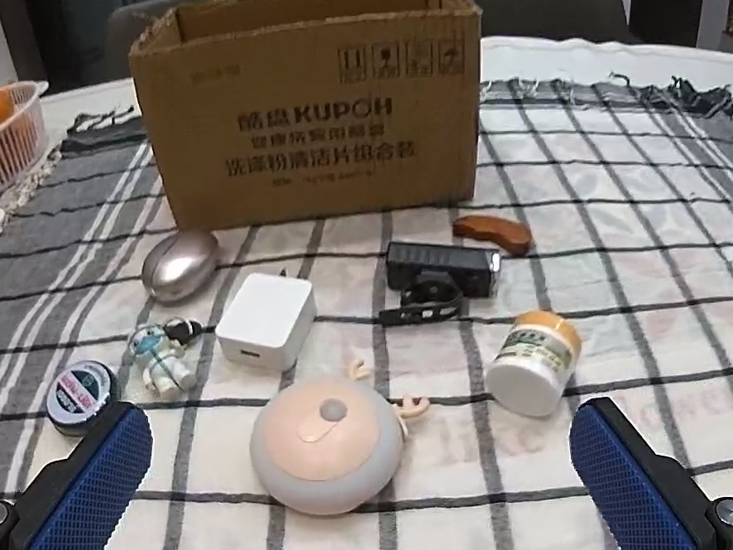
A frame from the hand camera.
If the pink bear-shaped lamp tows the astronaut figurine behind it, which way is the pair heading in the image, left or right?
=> right
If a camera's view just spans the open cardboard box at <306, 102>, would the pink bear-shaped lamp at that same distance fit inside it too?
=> yes
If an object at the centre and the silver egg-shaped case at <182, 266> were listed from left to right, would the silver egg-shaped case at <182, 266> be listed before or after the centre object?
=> before
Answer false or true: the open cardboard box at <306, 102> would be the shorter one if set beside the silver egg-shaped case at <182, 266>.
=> false
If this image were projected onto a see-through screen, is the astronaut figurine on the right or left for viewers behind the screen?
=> right
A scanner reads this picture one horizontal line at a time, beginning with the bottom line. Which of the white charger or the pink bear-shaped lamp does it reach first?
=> the pink bear-shaped lamp
